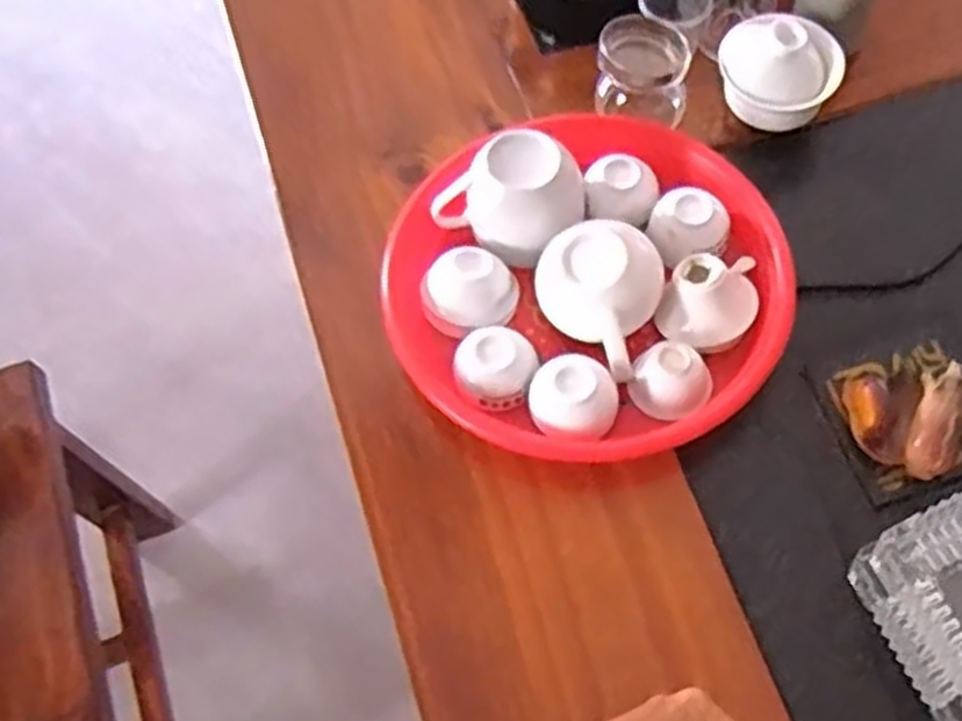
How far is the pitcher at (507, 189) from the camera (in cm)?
61.6
